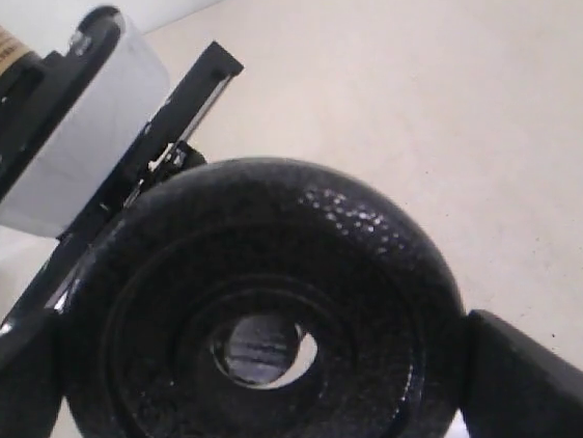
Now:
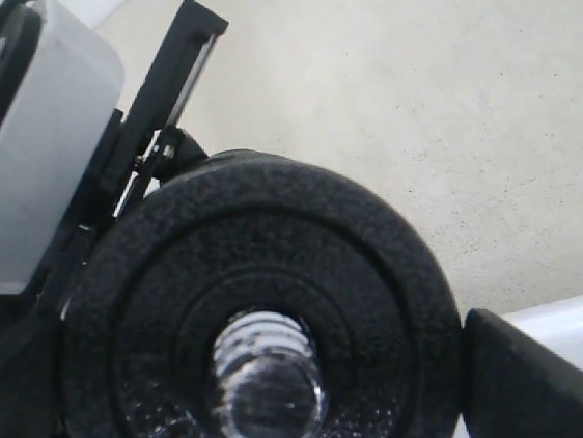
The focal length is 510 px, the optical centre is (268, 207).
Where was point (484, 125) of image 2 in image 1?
hidden
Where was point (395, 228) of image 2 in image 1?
moved
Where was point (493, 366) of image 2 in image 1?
on the gripper
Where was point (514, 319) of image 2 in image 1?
hidden
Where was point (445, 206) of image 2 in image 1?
hidden
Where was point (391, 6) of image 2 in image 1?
[337, 126]
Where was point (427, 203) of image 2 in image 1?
hidden
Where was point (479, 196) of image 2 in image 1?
hidden
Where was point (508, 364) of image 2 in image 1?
on the gripper
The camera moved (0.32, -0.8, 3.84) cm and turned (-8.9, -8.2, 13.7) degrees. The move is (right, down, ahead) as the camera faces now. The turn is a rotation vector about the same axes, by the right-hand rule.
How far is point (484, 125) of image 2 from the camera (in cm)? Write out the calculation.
Match in image 1: hidden, so can't triangulate
Depth by eye ≈ 36.2 cm
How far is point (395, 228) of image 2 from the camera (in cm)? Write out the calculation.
Match in image 1: it moved, so can't triangulate
Depth by eye ≈ 9.5 cm
